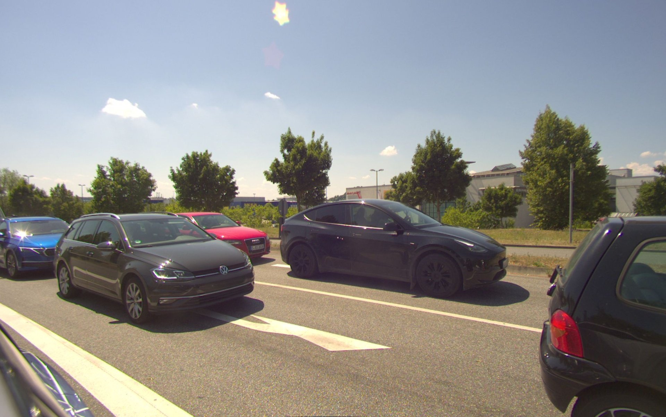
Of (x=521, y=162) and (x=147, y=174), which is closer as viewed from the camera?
(x=521, y=162)

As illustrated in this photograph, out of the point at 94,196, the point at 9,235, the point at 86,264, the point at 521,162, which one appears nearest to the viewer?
the point at 86,264

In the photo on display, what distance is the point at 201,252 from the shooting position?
188 inches

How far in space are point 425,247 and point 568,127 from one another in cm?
2352

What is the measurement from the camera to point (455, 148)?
29802mm

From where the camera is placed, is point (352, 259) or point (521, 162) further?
point (521, 162)

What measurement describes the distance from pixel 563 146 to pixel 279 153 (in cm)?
2029

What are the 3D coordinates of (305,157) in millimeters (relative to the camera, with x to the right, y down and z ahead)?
(-1898, -4183, 29896)

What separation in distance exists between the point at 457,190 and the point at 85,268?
2774 cm

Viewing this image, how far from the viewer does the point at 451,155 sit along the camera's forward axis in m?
28.5

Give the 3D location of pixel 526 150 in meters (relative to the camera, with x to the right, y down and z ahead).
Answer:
(14.40, -3.98, 25.07)

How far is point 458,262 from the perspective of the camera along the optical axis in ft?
17.8

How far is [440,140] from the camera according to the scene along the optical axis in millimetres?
28846

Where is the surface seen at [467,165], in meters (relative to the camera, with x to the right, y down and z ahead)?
(11.66, -3.40, 29.00)

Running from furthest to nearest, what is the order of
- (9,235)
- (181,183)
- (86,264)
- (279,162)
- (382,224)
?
(181,183) > (279,162) > (9,235) > (382,224) > (86,264)

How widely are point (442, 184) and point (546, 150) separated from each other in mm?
7891

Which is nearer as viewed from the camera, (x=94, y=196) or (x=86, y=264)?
(x=86, y=264)

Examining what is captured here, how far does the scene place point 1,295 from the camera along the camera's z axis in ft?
21.6

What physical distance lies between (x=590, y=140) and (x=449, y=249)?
22725mm

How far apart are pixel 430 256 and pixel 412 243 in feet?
1.17

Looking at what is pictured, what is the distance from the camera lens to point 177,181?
36.8 metres

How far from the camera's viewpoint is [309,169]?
93.6 feet

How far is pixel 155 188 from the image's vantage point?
137 feet
